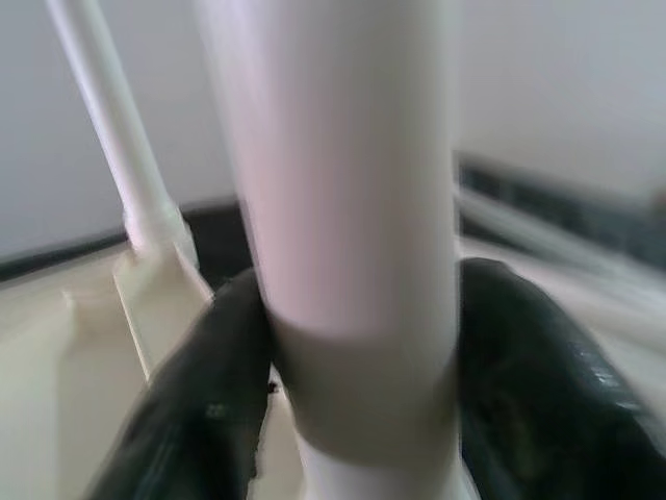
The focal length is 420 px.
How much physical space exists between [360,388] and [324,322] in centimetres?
1.3

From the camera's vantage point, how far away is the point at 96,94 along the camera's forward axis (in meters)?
0.307

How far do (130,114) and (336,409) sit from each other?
31.7cm

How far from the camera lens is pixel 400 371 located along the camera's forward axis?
0.223 ft

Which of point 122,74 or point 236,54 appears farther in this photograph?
point 122,74

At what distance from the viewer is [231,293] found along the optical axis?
2.91 inches

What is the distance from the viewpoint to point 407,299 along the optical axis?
0.064 metres

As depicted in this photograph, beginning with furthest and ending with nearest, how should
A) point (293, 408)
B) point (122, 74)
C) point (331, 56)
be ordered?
point (122, 74) → point (293, 408) → point (331, 56)

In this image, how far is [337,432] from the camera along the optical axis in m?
0.074

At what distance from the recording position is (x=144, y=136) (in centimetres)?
32.8

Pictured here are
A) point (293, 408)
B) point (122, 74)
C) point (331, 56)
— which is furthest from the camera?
point (122, 74)

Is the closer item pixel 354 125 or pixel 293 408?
pixel 354 125

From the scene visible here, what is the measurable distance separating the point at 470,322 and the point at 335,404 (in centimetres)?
2.7

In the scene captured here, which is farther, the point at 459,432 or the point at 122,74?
the point at 122,74

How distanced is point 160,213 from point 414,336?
32.0 centimetres

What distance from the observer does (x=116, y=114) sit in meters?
0.313

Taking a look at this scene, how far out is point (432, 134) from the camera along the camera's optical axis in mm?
61

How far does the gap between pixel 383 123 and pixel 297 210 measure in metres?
0.018

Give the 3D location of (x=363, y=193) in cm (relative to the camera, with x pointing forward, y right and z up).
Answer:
(6.0, 0.4, 0.7)

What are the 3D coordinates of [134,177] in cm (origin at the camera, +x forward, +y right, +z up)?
(33.0, -15.8, 5.3)

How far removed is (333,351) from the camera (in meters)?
0.068

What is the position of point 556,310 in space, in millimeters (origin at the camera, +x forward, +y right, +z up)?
(64, 34, -10)
